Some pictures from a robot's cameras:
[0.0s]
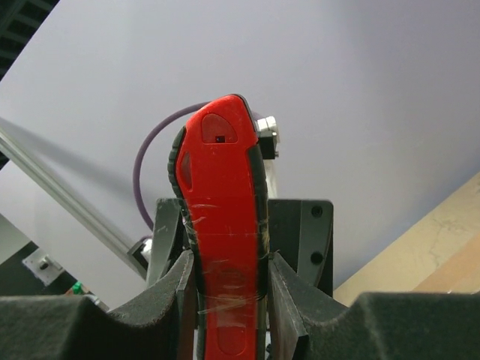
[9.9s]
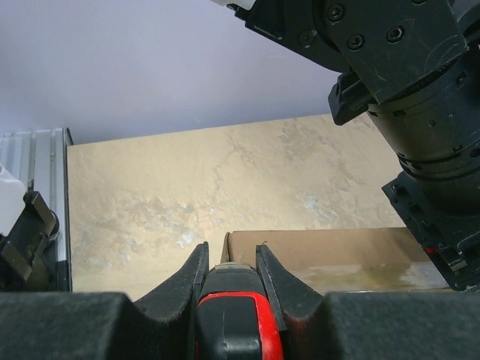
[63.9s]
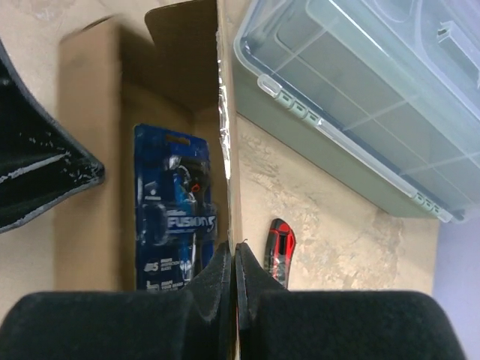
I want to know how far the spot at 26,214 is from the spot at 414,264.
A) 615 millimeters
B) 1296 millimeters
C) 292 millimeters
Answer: A
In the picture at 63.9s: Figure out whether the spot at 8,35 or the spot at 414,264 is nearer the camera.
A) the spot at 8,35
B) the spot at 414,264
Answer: A
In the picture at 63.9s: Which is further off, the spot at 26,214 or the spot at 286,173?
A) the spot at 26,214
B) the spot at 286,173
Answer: B
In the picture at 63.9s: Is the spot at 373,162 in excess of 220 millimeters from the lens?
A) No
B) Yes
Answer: B
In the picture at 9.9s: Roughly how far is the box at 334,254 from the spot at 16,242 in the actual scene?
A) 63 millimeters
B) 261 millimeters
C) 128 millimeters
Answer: B
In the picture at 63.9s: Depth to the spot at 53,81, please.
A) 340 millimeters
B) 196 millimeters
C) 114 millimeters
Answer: A
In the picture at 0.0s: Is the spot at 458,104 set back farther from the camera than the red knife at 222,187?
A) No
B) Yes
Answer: B
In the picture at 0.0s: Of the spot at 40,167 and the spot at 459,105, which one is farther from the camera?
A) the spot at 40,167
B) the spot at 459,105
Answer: A
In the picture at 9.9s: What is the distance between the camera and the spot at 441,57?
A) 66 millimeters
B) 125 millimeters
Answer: B
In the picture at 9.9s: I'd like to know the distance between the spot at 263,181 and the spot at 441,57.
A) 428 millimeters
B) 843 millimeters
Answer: A
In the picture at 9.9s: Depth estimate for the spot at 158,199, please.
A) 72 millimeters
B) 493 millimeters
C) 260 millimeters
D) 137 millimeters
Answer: B
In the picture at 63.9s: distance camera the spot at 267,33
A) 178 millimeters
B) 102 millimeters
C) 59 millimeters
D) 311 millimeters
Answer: D
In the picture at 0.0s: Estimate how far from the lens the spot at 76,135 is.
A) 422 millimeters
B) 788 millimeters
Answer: B
